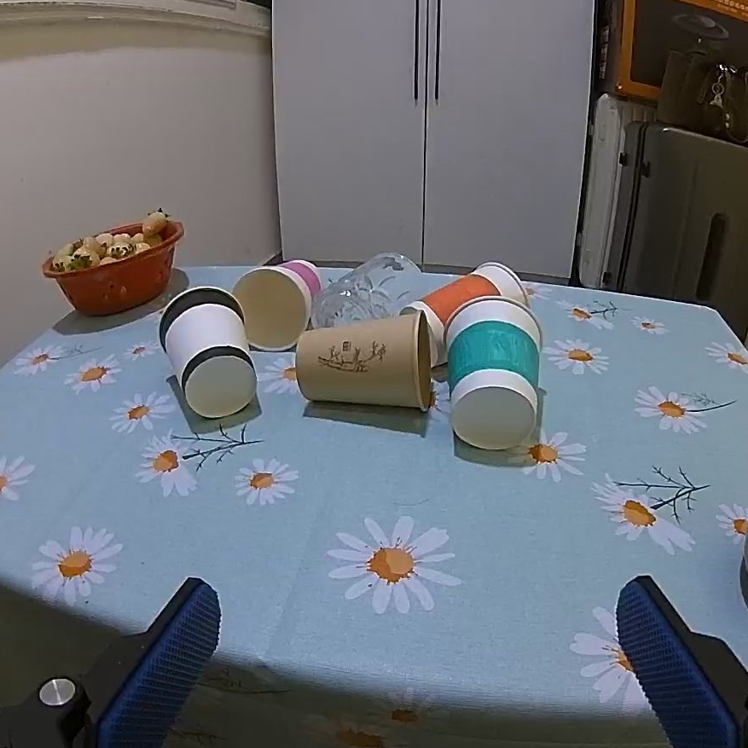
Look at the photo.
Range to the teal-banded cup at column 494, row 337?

The teal-banded cup at column 494, row 337 sits 33.8 centimetres from the camera.

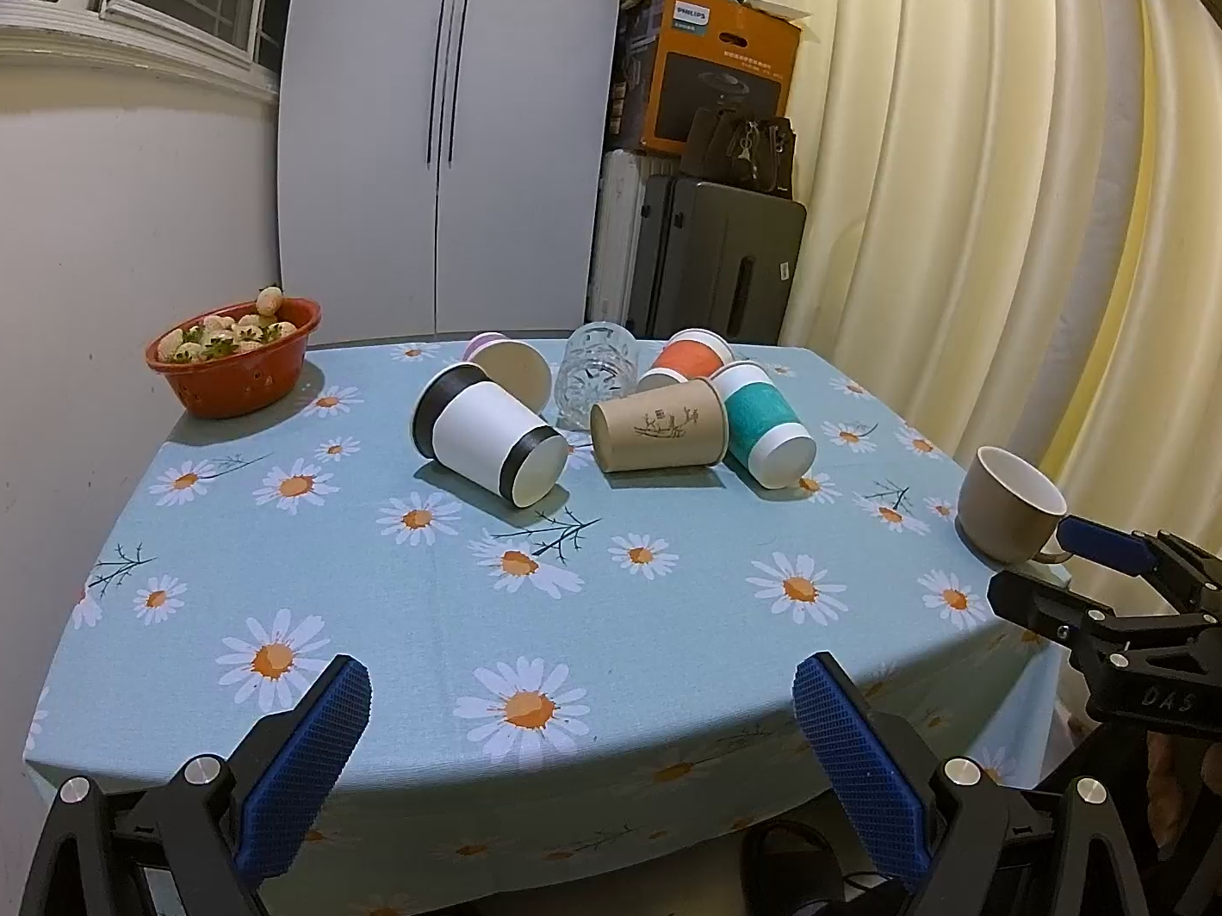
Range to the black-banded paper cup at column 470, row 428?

The black-banded paper cup at column 470, row 428 sits 33.1 centimetres from the camera.

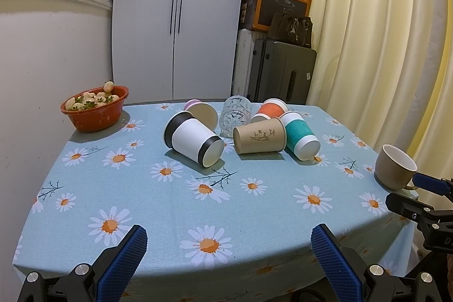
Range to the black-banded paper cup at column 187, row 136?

The black-banded paper cup at column 187, row 136 sits 33.1 centimetres from the camera.

